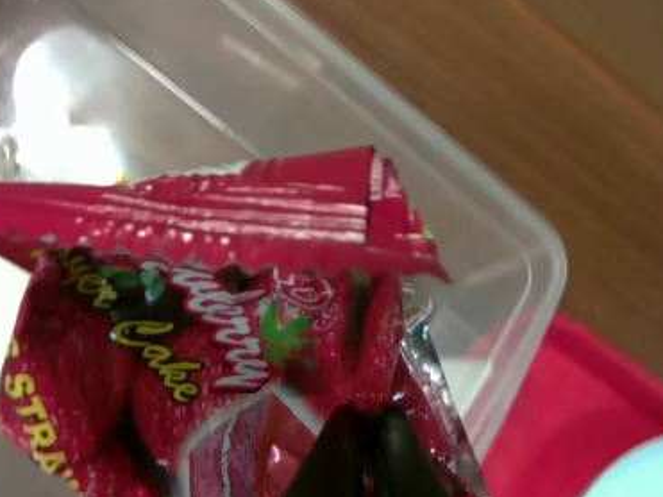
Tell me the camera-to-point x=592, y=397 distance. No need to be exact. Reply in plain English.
It's about 0.30 m away.
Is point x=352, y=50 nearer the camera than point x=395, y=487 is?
no
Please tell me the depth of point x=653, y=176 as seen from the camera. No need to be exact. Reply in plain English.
That's 0.35 m.
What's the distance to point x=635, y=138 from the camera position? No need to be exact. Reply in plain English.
It's 0.35 m away.
